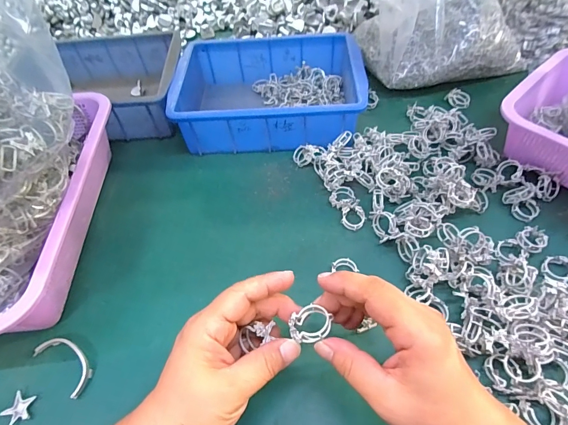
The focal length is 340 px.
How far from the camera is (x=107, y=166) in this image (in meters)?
0.446

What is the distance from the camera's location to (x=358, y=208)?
382 mm

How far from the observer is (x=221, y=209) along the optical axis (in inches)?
16.14

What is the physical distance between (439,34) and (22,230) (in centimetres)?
52.7

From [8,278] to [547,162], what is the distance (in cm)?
54.3

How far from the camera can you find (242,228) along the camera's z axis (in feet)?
1.281

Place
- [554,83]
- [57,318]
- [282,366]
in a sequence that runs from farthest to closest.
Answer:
1. [554,83]
2. [57,318]
3. [282,366]

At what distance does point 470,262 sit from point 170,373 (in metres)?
0.276

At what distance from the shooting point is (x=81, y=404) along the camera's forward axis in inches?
11.47

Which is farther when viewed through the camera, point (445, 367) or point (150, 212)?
point (150, 212)

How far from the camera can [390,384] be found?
20.3 cm

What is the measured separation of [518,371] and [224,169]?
1.210ft

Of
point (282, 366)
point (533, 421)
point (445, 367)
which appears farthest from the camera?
point (533, 421)

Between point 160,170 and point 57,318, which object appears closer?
point 57,318

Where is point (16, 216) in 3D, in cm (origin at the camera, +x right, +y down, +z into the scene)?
(-22.5, 0.4, 28.8)

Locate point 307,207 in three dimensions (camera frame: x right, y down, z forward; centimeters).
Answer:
(2.7, -0.6, 40.2)

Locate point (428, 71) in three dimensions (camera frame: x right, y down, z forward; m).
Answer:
(0.198, -0.194, 0.469)

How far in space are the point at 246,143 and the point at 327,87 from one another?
0.155 meters

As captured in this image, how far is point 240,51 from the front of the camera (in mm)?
507

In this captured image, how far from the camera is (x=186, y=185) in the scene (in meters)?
0.437

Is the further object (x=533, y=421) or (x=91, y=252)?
(x=91, y=252)

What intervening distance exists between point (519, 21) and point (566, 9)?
5.5cm

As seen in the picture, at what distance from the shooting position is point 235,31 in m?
0.626
